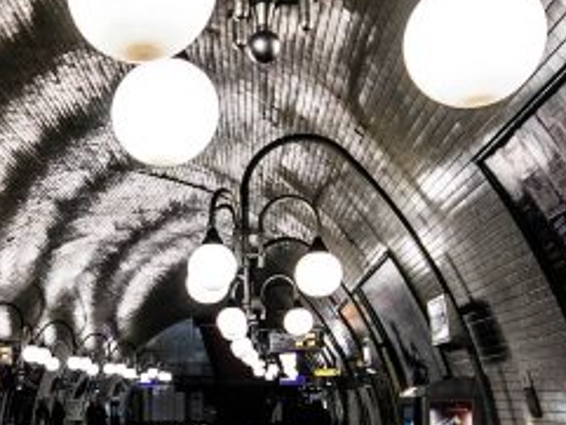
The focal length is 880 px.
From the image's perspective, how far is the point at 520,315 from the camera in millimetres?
8194

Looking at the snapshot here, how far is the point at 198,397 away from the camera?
6793cm

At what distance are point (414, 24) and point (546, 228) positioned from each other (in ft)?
16.1

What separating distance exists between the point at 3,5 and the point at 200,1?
7.81m

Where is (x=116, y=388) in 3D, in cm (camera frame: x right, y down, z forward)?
(-938, 978, 4790)

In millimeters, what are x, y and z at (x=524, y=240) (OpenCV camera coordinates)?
(1934, 233, 7349)

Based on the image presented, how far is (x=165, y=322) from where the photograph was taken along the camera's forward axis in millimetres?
45834

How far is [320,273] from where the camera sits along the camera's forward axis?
5825 millimetres

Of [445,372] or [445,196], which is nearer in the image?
[445,196]

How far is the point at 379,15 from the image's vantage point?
737 cm

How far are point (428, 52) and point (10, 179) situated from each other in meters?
13.2

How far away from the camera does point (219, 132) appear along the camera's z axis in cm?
1309

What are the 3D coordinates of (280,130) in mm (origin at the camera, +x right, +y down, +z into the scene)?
(-75, -1126, 12143)

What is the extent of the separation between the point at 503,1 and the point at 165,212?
1801cm

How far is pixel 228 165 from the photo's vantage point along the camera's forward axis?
48.8 feet

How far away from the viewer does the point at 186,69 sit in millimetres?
2959

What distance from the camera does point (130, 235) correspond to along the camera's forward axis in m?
21.9

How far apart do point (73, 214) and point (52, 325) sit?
11.3 metres

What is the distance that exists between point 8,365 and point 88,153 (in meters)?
13.3
